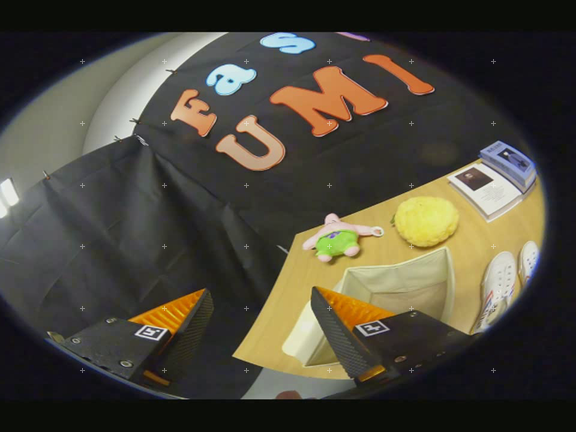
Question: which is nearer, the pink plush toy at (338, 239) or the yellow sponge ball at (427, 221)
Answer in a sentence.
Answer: Comparing the pink plush toy at (338, 239) and the yellow sponge ball at (427, 221), the smaller distance from the camera belongs to the yellow sponge ball.

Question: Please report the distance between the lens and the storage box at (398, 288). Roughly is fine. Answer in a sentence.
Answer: The camera is separated from the storage box at (398, 288) by 32 cm.

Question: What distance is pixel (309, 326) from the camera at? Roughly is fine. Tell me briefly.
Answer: The distance between the lens and pixel (309, 326) is 43 cm.

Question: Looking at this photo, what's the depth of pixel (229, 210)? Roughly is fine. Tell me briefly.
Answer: The scene depth at pixel (229, 210) is 112 cm.

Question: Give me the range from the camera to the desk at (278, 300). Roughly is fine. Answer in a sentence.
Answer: In this image, the depth of the desk at (278, 300) is roughly 62 cm.

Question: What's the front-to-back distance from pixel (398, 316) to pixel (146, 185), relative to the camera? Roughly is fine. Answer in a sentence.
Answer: Pixel (146, 185) sits deeper in the scene than pixel (398, 316), by 66 cm.

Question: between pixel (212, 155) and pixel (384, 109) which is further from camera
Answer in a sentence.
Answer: Measured from the camera, the farther of pixel (212, 155) and pixel (384, 109) is pixel (212, 155).

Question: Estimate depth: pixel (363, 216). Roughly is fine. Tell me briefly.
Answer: The scene depth at pixel (363, 216) is 73 cm.

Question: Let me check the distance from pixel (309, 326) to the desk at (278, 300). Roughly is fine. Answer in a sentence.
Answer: The distance from pixel (309, 326) to the desk at (278, 300) is 21 cm.

